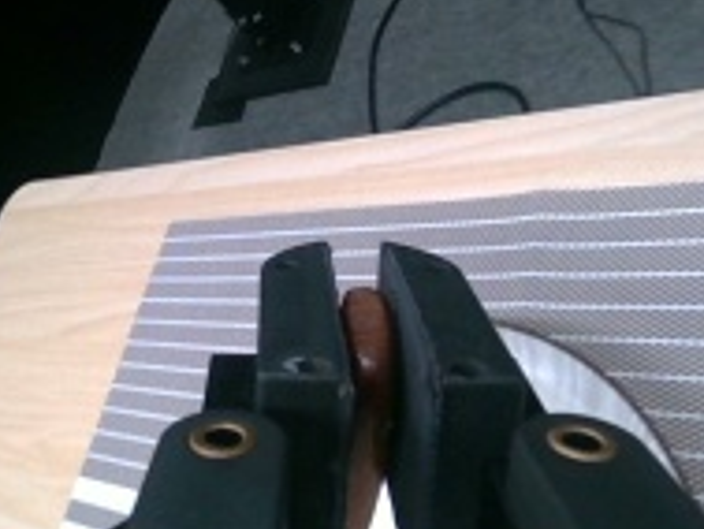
1. Tell me how far into the scene the pale wood table at (42, 307) sits, measured from the camera.
498 millimetres.
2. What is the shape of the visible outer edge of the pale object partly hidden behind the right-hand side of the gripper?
Curved, like part of a circle
3. How far from the point at (266, 169) is the plate at (579, 393)?
227 millimetres.
4. Is the point at (307, 57) nearer the camera than the plate at (579, 393), or is it the reverse?
The plate at (579, 393).
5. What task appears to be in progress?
The gripper appears to be grasping and moving a slender brown object over the table.
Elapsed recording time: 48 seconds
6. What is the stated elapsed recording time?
The stated elapsed recording time is 48 seconds.
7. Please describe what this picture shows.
A black two-jaw gripper holds a slender reddish-brown object above a light wooden table with a grey, white-striped mat and a pale round item, while cables and a dark object lie on a grey surface beyond.
